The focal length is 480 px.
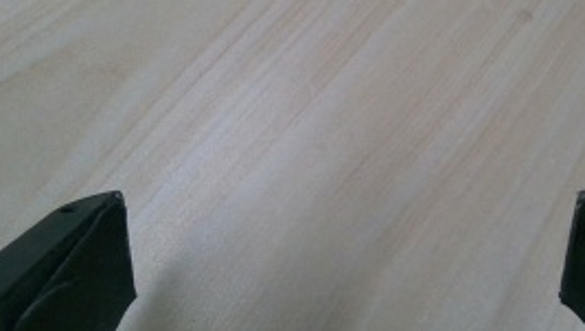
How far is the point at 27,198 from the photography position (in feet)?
0.430

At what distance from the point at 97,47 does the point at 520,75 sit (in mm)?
145

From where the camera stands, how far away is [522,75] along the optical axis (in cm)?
17.1

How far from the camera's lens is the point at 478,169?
15.5 cm

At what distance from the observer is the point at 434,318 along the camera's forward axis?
135 millimetres

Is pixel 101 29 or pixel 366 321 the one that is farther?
pixel 101 29

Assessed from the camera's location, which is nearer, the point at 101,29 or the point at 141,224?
the point at 141,224

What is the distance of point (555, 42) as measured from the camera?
7.03 inches

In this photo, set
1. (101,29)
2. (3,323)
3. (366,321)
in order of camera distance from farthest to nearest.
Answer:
(101,29) > (366,321) > (3,323)

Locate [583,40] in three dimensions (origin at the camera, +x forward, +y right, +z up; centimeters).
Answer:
(18.1, 11.2, 4.8)

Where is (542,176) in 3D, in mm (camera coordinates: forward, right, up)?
(157, 83, -4)

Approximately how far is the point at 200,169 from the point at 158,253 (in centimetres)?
2.7

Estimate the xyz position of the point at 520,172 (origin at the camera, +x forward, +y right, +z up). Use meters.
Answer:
(0.156, 0.076, -0.002)

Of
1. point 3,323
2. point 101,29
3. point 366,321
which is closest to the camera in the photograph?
point 3,323

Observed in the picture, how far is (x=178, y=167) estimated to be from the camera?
0.141 metres

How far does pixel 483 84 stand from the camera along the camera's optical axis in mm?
167

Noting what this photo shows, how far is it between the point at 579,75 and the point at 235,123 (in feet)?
0.420

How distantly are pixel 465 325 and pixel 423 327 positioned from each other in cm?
1.3

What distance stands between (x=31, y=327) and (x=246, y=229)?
0.253 feet

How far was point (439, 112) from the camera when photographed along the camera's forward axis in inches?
6.31

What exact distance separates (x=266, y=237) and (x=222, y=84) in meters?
0.051

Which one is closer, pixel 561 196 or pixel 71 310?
pixel 71 310

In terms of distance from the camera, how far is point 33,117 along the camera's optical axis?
14.0 centimetres
